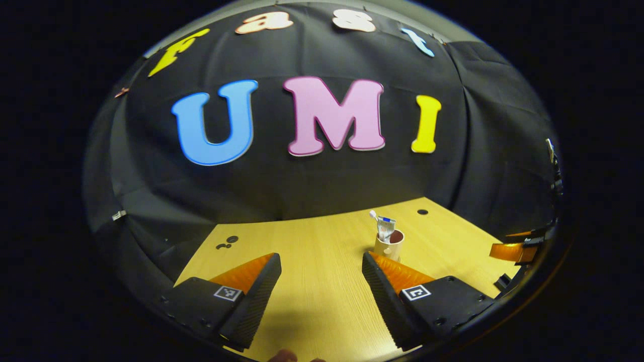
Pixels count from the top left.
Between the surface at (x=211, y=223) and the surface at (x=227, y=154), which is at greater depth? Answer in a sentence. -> That would be the surface at (x=211, y=223).
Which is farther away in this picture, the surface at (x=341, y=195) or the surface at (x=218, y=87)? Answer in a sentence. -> It would be the surface at (x=341, y=195).
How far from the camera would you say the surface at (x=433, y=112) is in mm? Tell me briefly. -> Maybe 531 mm.
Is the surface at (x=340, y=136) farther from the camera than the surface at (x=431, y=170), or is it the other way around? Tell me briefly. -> The surface at (x=431, y=170), by depth.
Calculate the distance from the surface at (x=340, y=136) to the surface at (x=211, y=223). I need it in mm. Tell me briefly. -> Just about 710 mm.
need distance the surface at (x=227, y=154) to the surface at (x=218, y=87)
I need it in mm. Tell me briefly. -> Roughly 285 mm.
